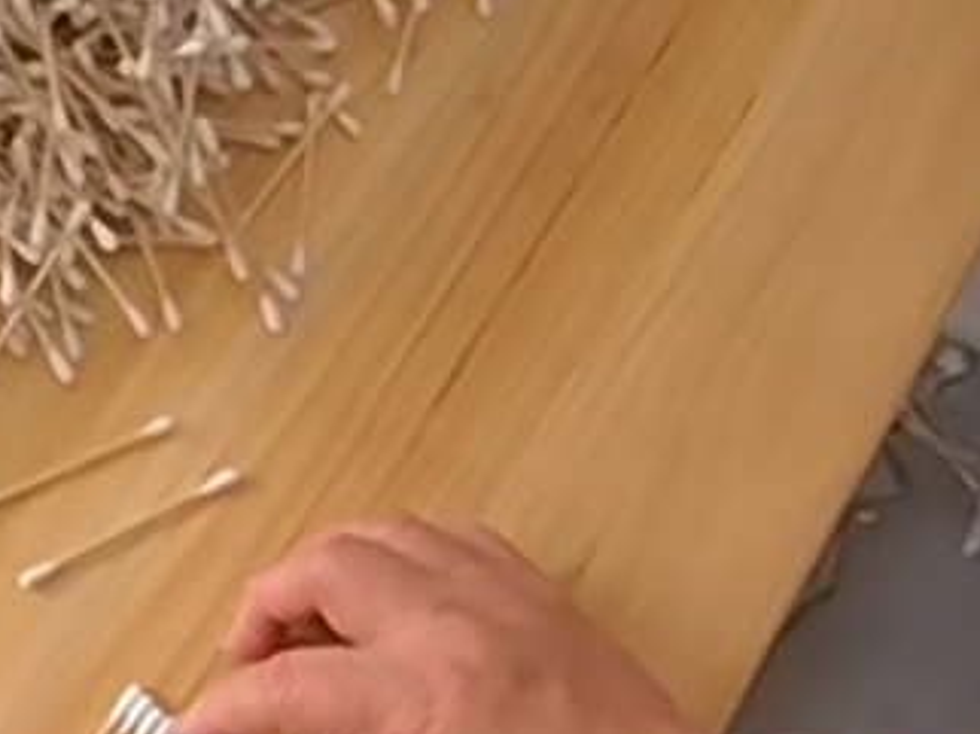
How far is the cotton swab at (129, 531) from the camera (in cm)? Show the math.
Endpoints: (17, 585), (242, 471)
Real size ≈ 7.5 cm
Size in pixels = √((242 - 17)² + (585 - 471)²) = 252 px
Focal length ≈ 1850 px
Distance from the camera = focal length · real size / size in pixels = 1850 · 7.5 / 252 = 55.1 cm
